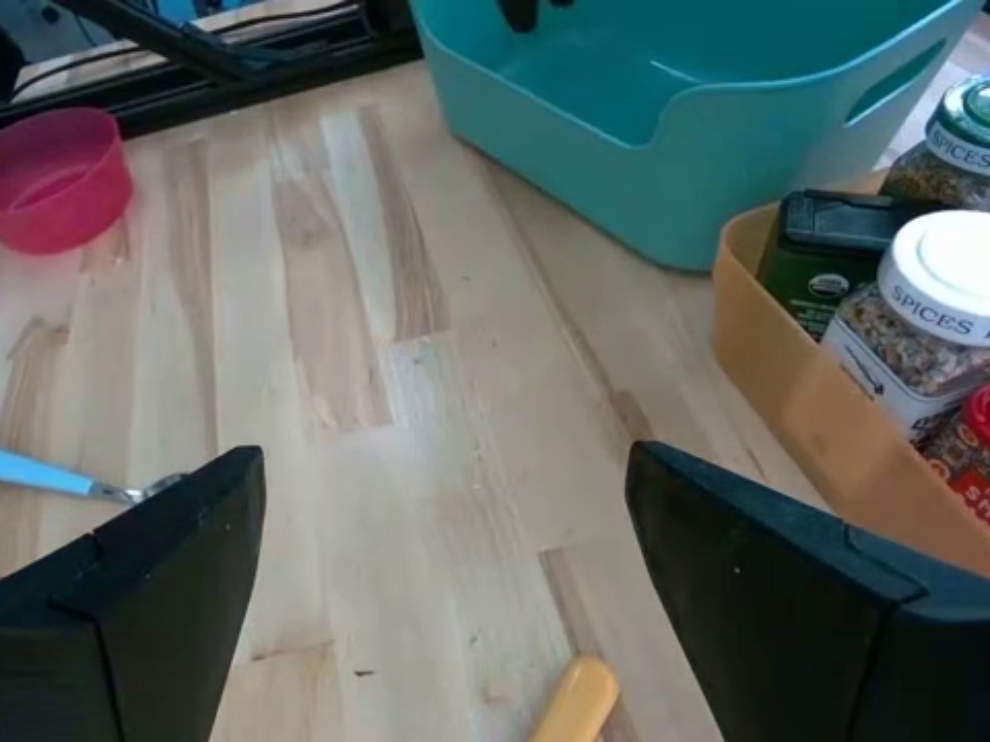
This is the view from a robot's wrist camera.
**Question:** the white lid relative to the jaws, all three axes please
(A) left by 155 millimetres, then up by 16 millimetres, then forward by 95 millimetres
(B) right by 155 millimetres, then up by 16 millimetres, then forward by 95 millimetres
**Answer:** B

